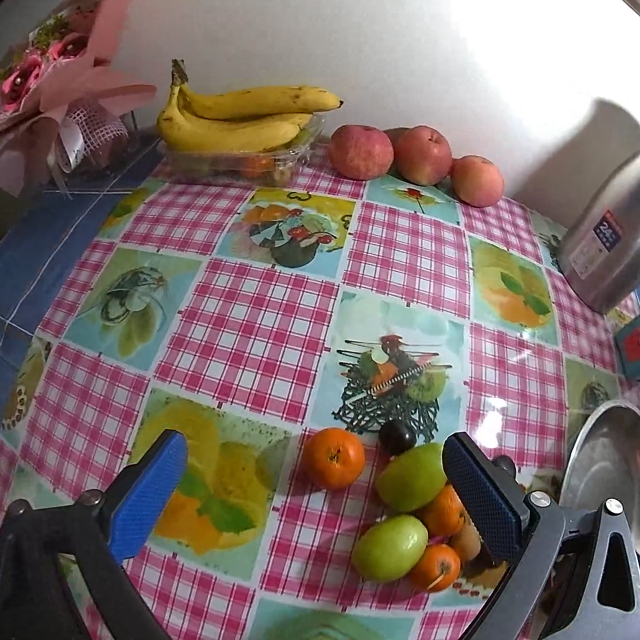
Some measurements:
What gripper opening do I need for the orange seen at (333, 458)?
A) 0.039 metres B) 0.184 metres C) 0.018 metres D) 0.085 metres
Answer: A
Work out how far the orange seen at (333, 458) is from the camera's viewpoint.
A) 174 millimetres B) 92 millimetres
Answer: A
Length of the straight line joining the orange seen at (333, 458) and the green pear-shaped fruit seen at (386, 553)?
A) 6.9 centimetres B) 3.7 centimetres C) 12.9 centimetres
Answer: A
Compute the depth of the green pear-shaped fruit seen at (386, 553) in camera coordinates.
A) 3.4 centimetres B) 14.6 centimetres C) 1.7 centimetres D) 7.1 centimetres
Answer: B
